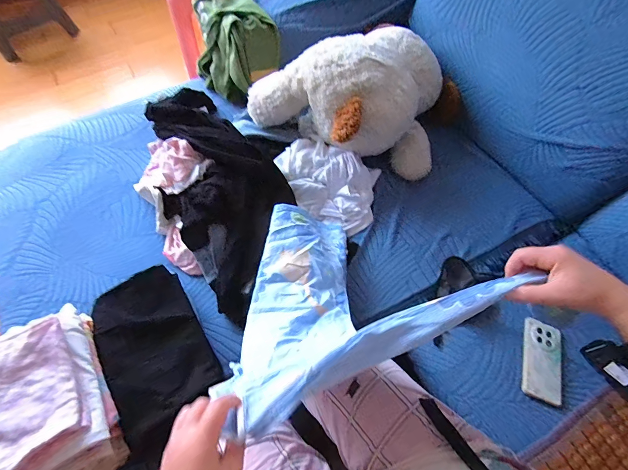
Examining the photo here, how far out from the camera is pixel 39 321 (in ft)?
1.87

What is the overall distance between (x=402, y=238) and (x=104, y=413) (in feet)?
2.30

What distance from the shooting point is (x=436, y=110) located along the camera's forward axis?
1.00 meters

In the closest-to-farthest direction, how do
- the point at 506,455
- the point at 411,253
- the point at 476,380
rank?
the point at 506,455 → the point at 476,380 → the point at 411,253

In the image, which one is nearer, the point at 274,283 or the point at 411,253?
the point at 274,283

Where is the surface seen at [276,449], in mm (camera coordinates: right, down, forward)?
(-59, 341, 519)

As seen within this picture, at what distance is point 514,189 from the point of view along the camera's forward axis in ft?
3.02

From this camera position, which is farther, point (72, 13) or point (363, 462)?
point (72, 13)

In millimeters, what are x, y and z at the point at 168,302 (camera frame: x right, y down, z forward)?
(-291, 134, 654)

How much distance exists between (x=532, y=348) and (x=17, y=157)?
1404mm

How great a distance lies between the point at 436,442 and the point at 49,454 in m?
0.58

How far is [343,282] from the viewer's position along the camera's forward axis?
2.336 ft

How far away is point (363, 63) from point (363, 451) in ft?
2.56

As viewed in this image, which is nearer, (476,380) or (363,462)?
(363,462)

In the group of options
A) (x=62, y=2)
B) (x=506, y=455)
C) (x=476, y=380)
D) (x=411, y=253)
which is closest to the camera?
(x=506, y=455)

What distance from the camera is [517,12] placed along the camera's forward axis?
2.683 feet

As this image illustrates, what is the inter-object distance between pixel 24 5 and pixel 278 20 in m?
1.37

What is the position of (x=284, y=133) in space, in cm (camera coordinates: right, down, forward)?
(-8.2, -28.5, 91.9)

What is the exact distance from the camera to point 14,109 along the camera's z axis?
1657 mm

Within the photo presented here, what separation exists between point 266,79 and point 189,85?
39.1 cm

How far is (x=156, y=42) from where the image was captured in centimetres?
175.0

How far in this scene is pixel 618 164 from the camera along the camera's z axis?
761 millimetres

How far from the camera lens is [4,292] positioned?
0.76 m
